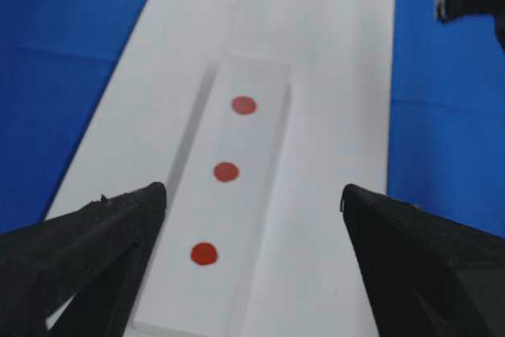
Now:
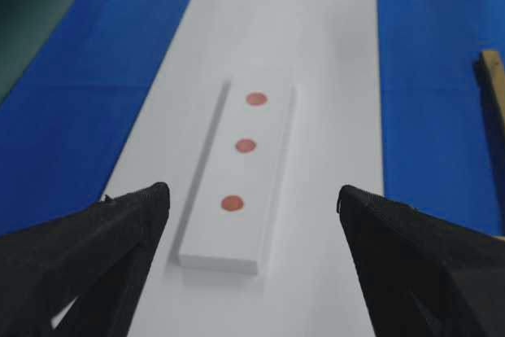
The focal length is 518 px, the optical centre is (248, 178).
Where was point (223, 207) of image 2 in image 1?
[192, 258]
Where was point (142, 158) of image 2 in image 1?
[100, 165]
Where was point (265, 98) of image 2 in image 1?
[254, 106]
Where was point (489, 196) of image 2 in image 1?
hidden
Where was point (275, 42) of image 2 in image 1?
[272, 18]
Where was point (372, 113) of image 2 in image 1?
[378, 134]
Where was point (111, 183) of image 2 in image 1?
[60, 194]
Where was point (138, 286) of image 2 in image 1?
on the gripper
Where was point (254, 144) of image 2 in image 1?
[237, 171]
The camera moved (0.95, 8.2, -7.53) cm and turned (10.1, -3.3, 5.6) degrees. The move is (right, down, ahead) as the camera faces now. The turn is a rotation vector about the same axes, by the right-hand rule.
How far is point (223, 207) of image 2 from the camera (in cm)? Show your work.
In image 1: (192, 258)
Lens distortion: small
Without the rotation = (192, 258) rotated by (-10.1, 3.3, -5.6) degrees = (233, 358)
Parallax in y = 358 - 207 = 151 px
Pixels from centre = 358 - 178 = 180 px
Depth = (focal length * move down - pixels from centre * move ahead) / parallax = (518 * 8.2 - 180 * (-7.53)) / 151 = (4247.6 - (-1355.4)) / 151 = 5603 / 151 = 37.1 cm
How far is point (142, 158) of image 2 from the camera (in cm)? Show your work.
In image 1: (100, 165)
Lens distortion: small
Without the rotation = (100, 165) rotated by (-10.1, 3.3, -5.6) degrees = (134, 269)
Parallax in y = 269 - 158 = 111 px
Pixels from centre = 269 - 178 = 91 px
Depth = (focal length * move down - pixels from centre * move ahead) / parallax = (518 * 8.2 - 91 * (-7.53)) / 111 = (4247.6 - (-685.23)) / 111 = 4932.83 / 111 = 44.4 cm
